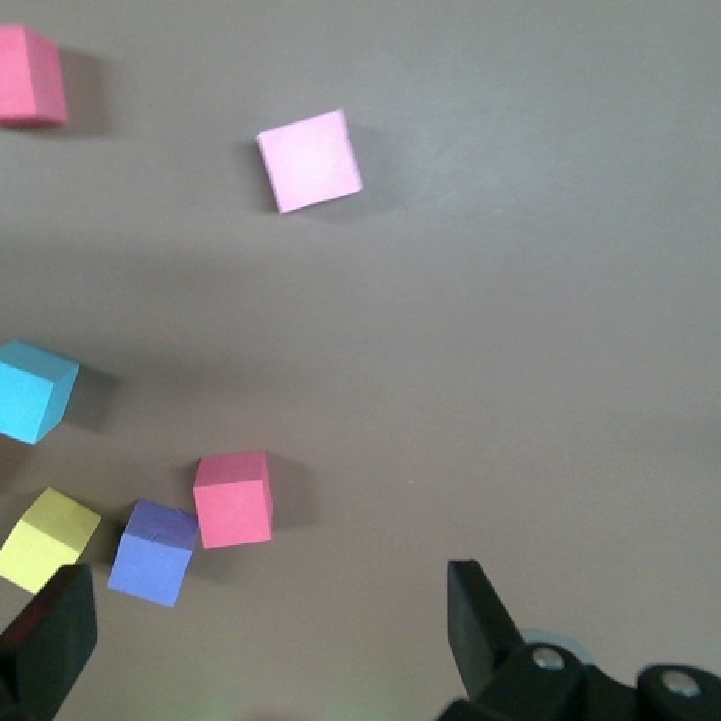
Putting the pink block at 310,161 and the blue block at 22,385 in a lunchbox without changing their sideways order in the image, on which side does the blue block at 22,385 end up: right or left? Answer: left
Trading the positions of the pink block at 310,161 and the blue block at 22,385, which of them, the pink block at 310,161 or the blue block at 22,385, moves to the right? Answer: the blue block
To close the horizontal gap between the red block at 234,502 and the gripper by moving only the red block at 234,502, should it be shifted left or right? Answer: right
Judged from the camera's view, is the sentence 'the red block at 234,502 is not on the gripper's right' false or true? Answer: true
